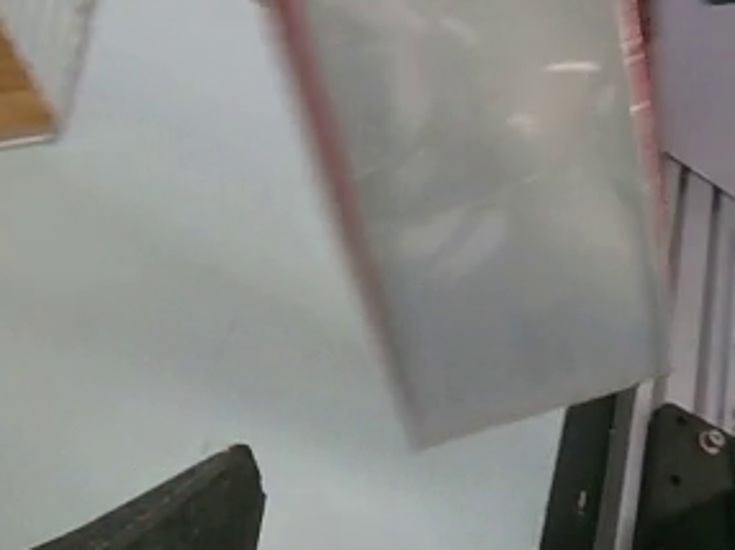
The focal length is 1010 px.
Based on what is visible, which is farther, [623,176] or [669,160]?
[669,160]

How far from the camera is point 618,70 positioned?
0.401 ft

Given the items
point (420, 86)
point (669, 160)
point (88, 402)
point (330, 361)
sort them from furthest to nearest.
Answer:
1. point (669, 160)
2. point (330, 361)
3. point (88, 402)
4. point (420, 86)

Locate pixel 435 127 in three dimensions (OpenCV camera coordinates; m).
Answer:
(0.009, -0.018, 0.125)

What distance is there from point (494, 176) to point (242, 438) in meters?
0.340

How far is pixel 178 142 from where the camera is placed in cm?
52.5

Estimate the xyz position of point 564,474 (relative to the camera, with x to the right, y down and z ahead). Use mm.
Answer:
(102, 103, 507)

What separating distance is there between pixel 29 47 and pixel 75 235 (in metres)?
0.102

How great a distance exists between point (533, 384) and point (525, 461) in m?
0.378

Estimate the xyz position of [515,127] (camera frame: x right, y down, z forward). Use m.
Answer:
(0.018, -0.018, 0.125)

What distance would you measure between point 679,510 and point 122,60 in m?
0.364

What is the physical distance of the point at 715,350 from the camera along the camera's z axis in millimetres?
602

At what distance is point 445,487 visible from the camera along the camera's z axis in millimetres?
475

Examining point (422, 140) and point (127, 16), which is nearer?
point (422, 140)

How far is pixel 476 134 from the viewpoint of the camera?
125 millimetres

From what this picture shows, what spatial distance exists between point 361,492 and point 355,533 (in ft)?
0.065

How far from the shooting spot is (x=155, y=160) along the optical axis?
1.681 ft

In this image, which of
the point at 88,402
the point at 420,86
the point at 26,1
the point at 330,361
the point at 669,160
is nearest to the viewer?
the point at 420,86

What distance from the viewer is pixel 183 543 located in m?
0.126

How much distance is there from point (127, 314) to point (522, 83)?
14.19 inches

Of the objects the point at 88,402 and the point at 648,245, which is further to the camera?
the point at 88,402

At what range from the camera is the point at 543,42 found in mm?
121

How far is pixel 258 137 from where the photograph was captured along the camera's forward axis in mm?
548
